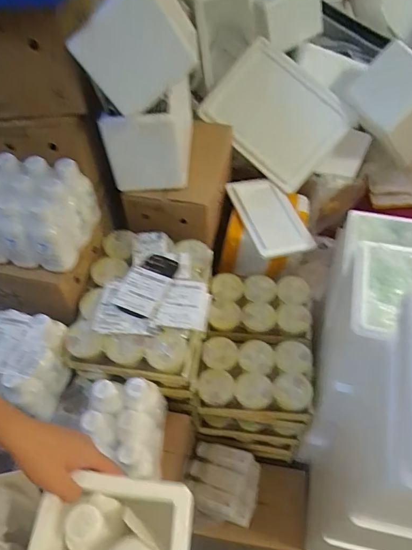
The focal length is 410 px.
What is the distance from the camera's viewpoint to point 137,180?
3.284ft

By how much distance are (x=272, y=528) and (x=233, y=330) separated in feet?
1.77

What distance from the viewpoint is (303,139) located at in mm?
1273

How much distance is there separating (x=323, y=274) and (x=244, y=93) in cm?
59.9

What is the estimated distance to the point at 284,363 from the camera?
0.96 metres

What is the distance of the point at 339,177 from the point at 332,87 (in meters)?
0.24

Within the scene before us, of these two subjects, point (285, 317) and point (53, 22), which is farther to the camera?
point (285, 317)

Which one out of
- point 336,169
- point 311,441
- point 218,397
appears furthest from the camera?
point 336,169

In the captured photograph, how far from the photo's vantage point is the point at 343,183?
4.272 ft

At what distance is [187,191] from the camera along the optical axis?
1.00 meters

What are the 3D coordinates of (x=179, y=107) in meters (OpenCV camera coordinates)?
(-0.057, -0.351, 0.929)

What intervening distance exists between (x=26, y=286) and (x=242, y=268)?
577 millimetres

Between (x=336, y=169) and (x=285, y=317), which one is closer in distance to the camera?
(x=285, y=317)

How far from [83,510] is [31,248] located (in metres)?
0.56

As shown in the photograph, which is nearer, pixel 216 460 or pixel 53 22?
pixel 53 22

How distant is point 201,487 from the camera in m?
0.97

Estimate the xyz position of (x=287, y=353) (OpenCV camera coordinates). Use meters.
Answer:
(0.199, 0.194, 0.987)

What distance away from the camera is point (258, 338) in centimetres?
103.4

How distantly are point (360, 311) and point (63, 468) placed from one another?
524 millimetres

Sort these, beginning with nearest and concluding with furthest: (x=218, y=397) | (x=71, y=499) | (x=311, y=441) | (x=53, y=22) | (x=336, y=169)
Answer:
(x=71, y=499) < (x=53, y=22) < (x=218, y=397) < (x=311, y=441) < (x=336, y=169)

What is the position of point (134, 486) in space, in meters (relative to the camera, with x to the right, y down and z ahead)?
(-0.081, 0.240, 0.437)

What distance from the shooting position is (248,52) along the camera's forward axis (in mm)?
1265

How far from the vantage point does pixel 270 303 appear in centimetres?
107.3
